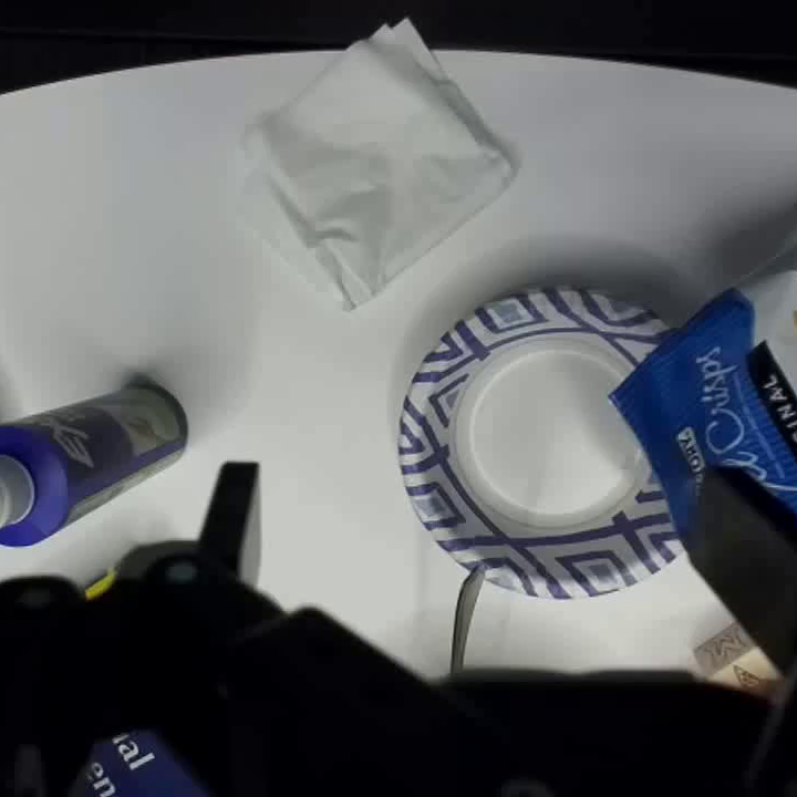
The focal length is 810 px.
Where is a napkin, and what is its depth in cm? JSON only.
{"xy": [383, 166], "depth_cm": 41.3}
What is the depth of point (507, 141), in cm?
40.5
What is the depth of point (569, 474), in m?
0.410
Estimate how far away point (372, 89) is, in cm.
40.9
